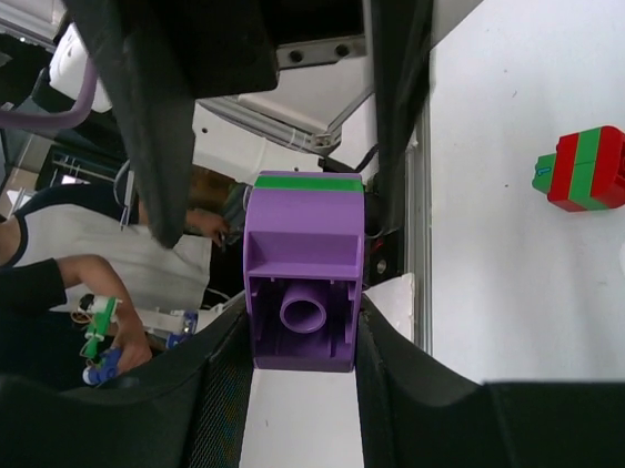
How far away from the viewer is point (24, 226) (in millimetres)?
1227

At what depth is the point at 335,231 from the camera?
0.114 metres

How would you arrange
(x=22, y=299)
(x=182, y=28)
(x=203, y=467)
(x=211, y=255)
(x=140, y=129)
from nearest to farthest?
(x=203, y=467)
(x=140, y=129)
(x=182, y=28)
(x=22, y=299)
(x=211, y=255)

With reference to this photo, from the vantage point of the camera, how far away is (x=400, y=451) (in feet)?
0.197

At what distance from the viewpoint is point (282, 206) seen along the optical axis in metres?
0.119

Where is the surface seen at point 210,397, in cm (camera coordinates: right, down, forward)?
(-1.9, 3.1, 8.2)

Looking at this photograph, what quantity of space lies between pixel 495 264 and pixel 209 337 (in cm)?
41.8

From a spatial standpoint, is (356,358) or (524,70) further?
(524,70)

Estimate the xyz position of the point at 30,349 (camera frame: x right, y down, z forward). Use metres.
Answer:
(-0.675, 0.278, 1.041)

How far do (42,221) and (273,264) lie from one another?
1.380 meters

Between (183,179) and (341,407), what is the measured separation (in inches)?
21.33

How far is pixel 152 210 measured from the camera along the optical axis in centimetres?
14.5

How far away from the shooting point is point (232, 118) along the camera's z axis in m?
0.862

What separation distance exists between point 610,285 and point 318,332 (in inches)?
12.64

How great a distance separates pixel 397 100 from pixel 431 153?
515mm

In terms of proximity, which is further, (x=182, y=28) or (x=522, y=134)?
(x=522, y=134)

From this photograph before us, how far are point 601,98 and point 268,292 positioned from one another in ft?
1.379

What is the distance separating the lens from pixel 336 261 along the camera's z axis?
117mm

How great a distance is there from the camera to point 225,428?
0.095 metres

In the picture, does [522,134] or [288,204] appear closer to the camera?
[288,204]

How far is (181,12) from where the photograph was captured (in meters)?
0.165

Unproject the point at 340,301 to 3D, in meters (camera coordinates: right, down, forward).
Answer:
(0.008, 0.020, 0.131)

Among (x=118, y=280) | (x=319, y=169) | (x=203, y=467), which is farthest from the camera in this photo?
(x=118, y=280)
